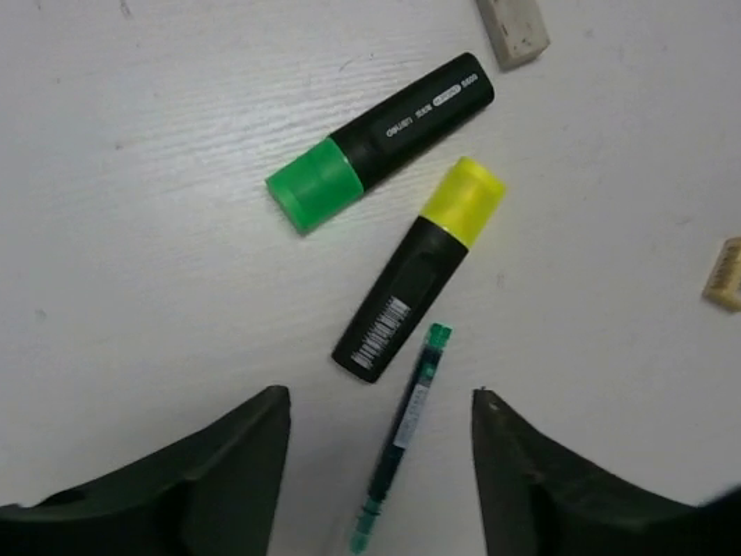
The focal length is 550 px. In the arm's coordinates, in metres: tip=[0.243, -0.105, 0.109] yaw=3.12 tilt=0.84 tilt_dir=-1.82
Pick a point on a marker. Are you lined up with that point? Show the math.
Marker: at (357, 156)
Spot straight below the gripper: (338, 363)
Offset right in the picture ~ 0.007 m
Offset up in the picture ~ 0.085 m
Picture right, in the arm's axes = (cos(yaw), sin(yaw)) = (cos(3.12), sin(3.12)) = (-1.000, 0.022)
Picture up, in the arm's axes = (-sin(yaw), cos(yaw)) = (-0.022, -1.000)
Move = offset right * picture right + offset up * picture up = 0.007 * (-1.000, 0.022) + 0.085 * (-0.022, -1.000) = (-0.009, -0.085) m
Goal = tip + move = (0.243, -0.105) + (-0.009, -0.085) = (0.234, -0.190) m
Length of the move = sqrt((-0.009)**2 + (-0.085)**2) = 0.085 m
Lined up (within 0.02 m)? 0.085 >= 0.02, so no
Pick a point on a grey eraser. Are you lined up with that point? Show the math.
Grey eraser: at (514, 24)
Spot straight below the gripper: (338, 363)
Offset right in the picture ~ 0.076 m
Offset up in the picture ~ 0.146 m
Picture right, in the arm's axes = (cos(yaw), sin(yaw)) = (cos(3.12), sin(3.12)) = (-1.000, 0.022)
Picture up, in the arm's axes = (-sin(yaw), cos(yaw)) = (-0.022, -1.000)
Move = offset right * picture right + offset up * picture up = 0.076 * (-1.000, 0.022) + 0.146 * (-0.022, -1.000) = (-0.079, -0.144) m
Goal = tip + move = (0.243, -0.105) + (-0.079, -0.144) = (0.164, -0.249) m
Length of the move = sqrt((-0.079)**2 + (-0.144)**2) = 0.164 m
Lined up (within 0.02 m)? 0.164 >= 0.02, so no
